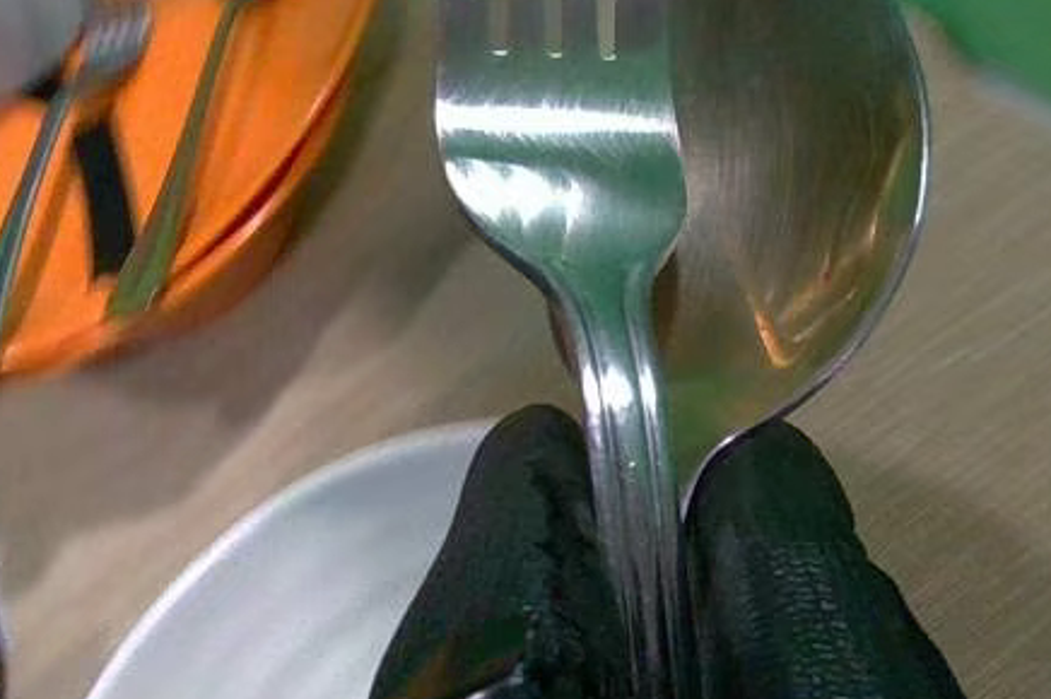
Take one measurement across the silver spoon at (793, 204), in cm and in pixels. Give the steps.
Real size ≈ 2.6 cm
Endpoints: (687, 200), (921, 210)
Size in pixels = √((921 − 687)² + (210 − 200)²) = 234 px
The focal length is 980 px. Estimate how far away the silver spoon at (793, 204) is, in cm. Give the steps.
Depth = focal length × real size ÷ size in pixels = 980 × 2.6 ÷ 234 = 10.9 cm
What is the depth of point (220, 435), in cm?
29.1
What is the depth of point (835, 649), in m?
0.064
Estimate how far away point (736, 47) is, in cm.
11.8
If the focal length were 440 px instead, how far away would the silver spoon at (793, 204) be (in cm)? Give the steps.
Depth = focal length × real size ÷ size in pixels = 440 × 2.6 ÷ 234 = 4.9 cm
